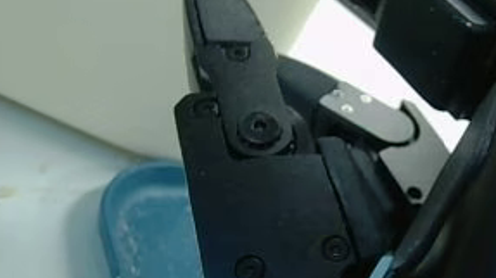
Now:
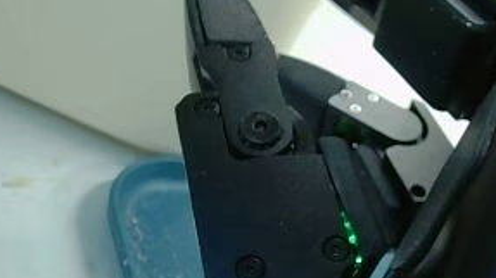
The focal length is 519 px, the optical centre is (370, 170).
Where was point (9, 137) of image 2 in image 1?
out of view
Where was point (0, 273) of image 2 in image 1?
out of view
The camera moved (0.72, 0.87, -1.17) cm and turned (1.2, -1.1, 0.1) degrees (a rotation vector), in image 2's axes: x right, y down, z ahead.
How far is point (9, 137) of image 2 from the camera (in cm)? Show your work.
Same point in image 1: out of view, so can't triangulate
Estimated depth ≈ 23.2 cm
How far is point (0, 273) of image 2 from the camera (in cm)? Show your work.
Same point in image 1: out of view, so can't triangulate
Estimated depth ≈ 19.1 cm
